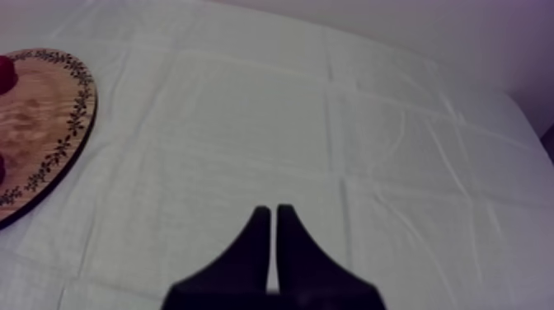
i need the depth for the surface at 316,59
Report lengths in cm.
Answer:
51.2 cm
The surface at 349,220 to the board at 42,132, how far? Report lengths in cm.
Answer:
36.3 cm
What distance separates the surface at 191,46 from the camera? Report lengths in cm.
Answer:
45.9 cm
